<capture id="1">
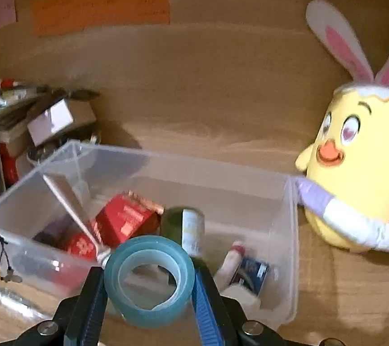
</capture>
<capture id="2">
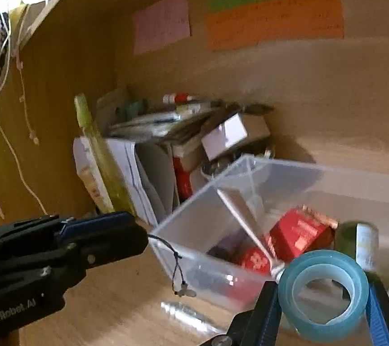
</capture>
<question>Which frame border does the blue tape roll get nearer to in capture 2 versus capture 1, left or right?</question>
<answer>right</answer>
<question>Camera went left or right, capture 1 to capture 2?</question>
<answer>left</answer>
